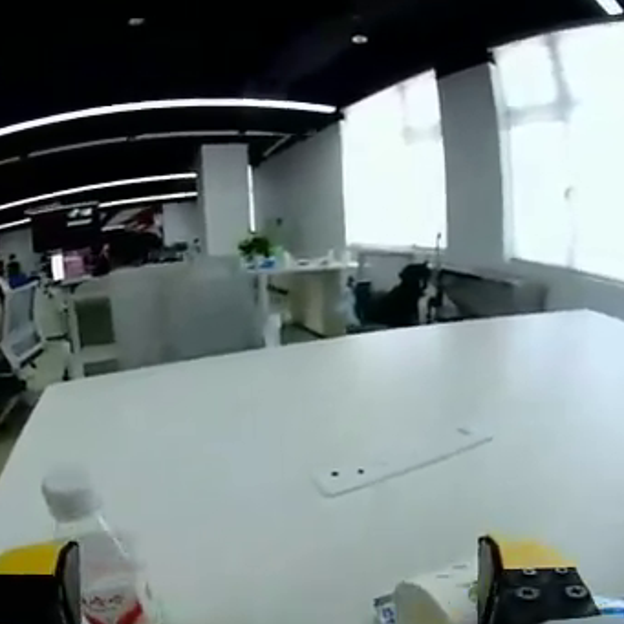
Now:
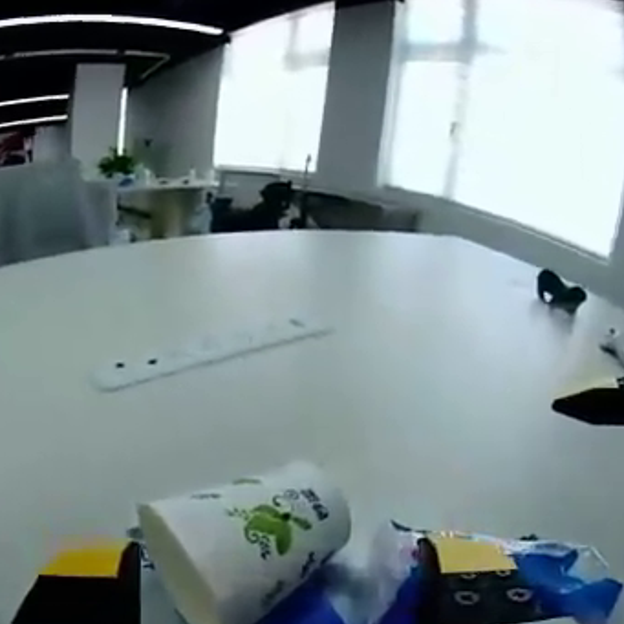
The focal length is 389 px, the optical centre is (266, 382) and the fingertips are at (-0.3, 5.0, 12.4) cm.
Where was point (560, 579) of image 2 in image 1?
out of view
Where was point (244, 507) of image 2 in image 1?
[464, 582]
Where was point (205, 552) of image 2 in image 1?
[450, 608]
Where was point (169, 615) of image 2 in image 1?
out of view
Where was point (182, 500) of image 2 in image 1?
[430, 579]
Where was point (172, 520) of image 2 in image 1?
[432, 591]
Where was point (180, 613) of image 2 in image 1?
out of view
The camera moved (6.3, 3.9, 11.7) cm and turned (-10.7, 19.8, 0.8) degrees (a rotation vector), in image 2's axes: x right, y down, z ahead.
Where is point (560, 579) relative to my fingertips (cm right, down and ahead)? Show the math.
Same point in image 1: out of view, so can't triangulate
Depth ≈ 13.7 cm
Right of the camera ≈ 15.1 cm
Down from the camera ≈ 10.1 cm
From the fingertips = (right, down, depth) − fingertips = (15.1, 10.1, 13.7) − (-0.3, 5.0, 12.4) = (15.4, 5.1, 1.3) cm
Between the fingers? no
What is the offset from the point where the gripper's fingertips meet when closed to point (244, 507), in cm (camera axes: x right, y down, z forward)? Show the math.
Same point in image 1: (464, 582)
Lens distortion: too large to triangulate
Depth ≈ 15.1 cm
Right of the camera ≈ -0.9 cm
Down from the camera ≈ 5.1 cm
From the fingertips = (right, down, depth) − fingertips = (-0.9, 5.1, 15.1) − (-0.3, 5.0, 12.4) = (-0.6, 0.1, 2.7) cm
Between the fingers? no
